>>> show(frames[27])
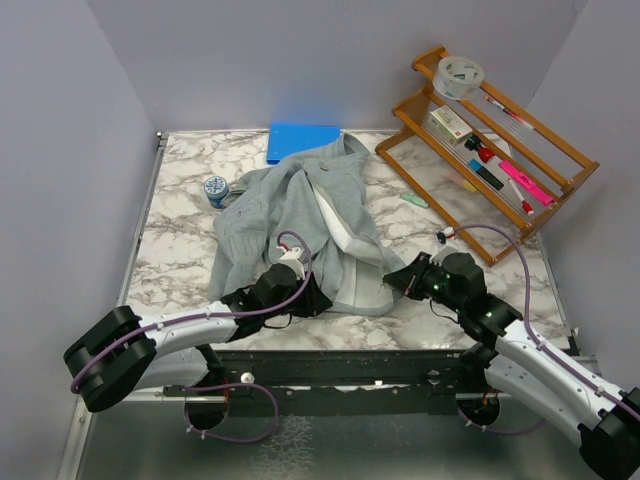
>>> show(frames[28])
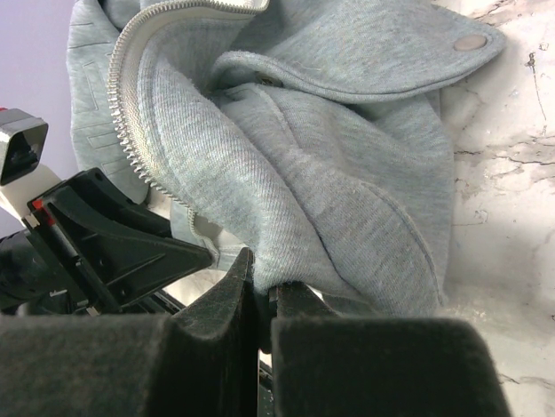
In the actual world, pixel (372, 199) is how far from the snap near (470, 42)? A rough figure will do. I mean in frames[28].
~0.12 meters
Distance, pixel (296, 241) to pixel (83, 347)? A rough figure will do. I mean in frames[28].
~0.08 meters
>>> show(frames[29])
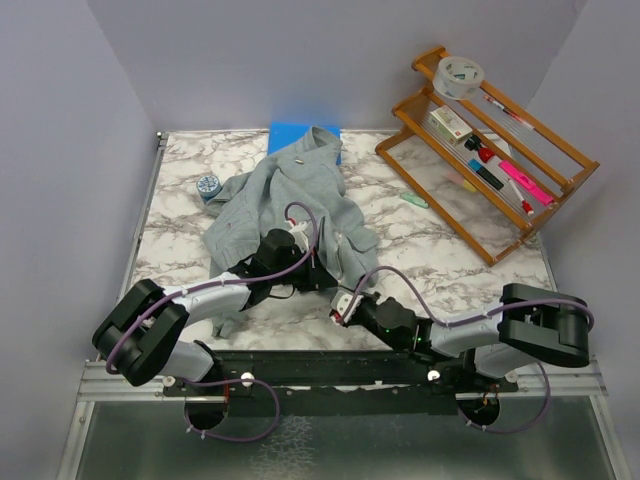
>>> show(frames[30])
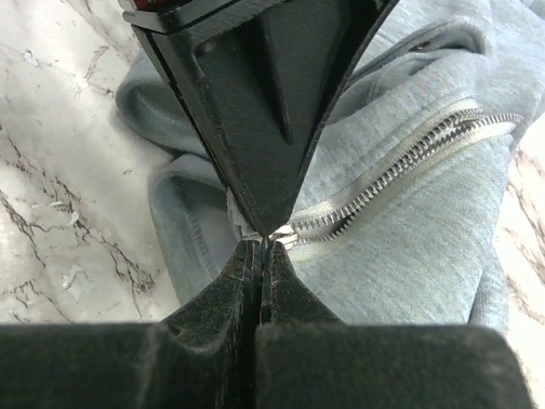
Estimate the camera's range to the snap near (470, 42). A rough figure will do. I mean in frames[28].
~0.19 meters
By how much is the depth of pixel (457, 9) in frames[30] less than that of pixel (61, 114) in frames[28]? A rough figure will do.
0.41 meters
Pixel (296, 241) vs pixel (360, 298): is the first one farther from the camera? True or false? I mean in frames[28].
false
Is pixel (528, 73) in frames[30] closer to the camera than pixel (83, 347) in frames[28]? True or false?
false
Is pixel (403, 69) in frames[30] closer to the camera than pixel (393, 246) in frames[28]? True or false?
false
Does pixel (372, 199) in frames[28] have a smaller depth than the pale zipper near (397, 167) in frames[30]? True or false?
true
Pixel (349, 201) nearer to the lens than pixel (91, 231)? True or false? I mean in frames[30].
true
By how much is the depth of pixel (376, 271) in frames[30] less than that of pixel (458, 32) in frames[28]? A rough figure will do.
0.04 meters
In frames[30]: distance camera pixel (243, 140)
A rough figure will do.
~0.13 meters
